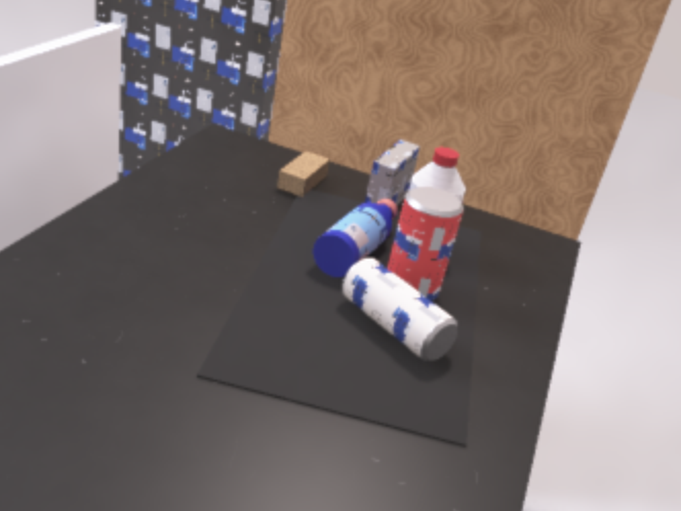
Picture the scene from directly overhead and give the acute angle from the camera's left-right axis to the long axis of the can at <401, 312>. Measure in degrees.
About 50 degrees

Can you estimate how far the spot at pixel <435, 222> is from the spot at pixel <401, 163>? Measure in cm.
About 22.7 centimetres

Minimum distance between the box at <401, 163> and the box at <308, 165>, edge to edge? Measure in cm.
About 8.5 centimetres

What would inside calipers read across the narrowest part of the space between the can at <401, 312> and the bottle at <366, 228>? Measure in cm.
About 2.2 centimetres

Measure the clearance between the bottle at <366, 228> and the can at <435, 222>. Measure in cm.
About 3.0 centimetres

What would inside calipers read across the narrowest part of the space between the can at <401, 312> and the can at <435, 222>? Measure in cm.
About 1.4 centimetres

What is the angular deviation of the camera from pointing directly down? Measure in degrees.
About 60 degrees

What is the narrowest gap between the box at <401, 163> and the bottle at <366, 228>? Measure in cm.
About 2.1 centimetres

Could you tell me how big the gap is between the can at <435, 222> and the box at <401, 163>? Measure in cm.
About 13.8 centimetres

